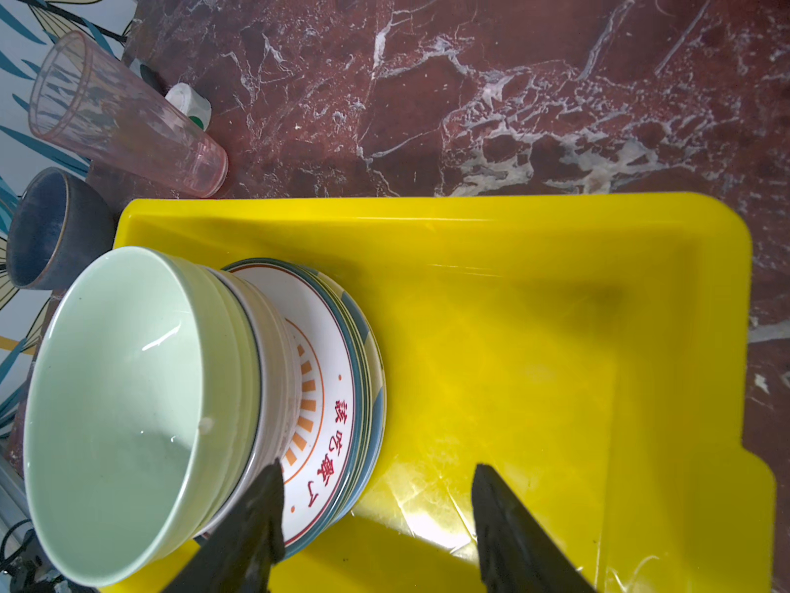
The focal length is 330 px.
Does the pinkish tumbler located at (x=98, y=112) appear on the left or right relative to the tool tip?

left

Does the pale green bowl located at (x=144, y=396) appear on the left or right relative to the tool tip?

left

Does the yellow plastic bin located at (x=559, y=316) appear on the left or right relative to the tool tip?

right

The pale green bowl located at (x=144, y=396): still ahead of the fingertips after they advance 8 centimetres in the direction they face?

Yes.

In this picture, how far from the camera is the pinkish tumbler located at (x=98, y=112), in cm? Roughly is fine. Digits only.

26

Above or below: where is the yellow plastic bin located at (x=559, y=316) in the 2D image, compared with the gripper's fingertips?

Above.

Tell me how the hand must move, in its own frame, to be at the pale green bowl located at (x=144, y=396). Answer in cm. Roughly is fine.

left by 15; down by 7; forward by 11

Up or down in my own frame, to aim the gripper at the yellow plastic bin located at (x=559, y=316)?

down

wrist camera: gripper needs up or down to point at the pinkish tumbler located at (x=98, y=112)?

up

